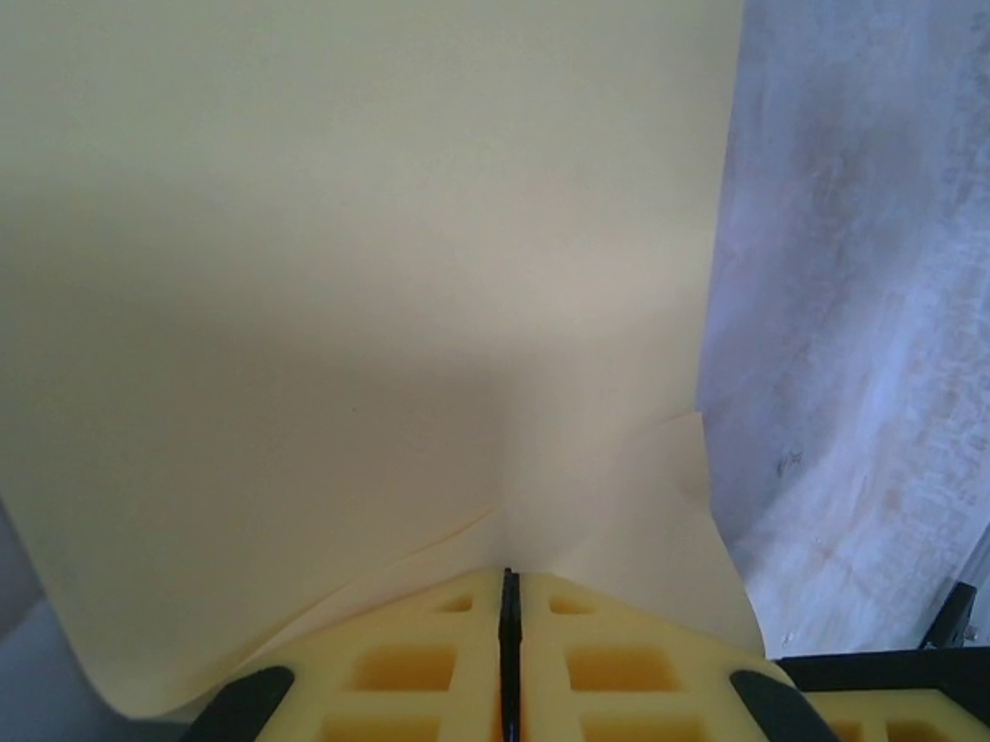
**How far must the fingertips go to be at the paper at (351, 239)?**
~2.3 in

